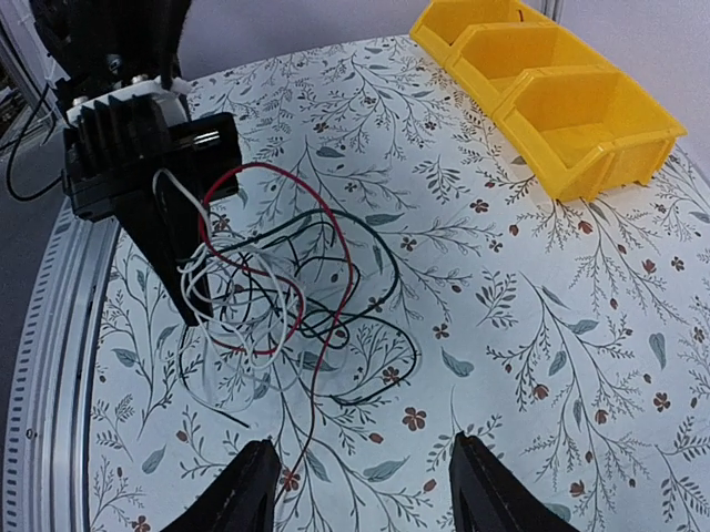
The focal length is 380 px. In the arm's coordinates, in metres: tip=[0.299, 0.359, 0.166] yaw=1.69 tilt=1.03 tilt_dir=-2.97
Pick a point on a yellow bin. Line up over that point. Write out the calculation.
Yellow bin: pixel (590, 132)
Where the gripper would land: (382, 473)
Offset right in the picture ≈ 0.270 m
Offset up in the picture ≈ 0.325 m
Picture right, in the arm's axes = (cos(yaw), sin(yaw)) = (cos(1.69), sin(1.69)) = (-0.119, 0.993)
Picture up, in the arm's axes = (-sin(yaw), cos(yaw)) = (-0.993, -0.119)
Move = offset right × picture right + offset up × picture up = 0.270 × (-0.119, 0.993) + 0.325 × (-0.993, -0.119) = (-0.355, 0.229) m
New position = tip + move = (0.299, 0.359) + (-0.355, 0.229) = (-0.056, 0.588) m
Distance to move = √((-0.355)² + 0.229²) = 0.422 m
Lined up before the move (within 0.02 m)? 0.422 ≥ 0.02, so no
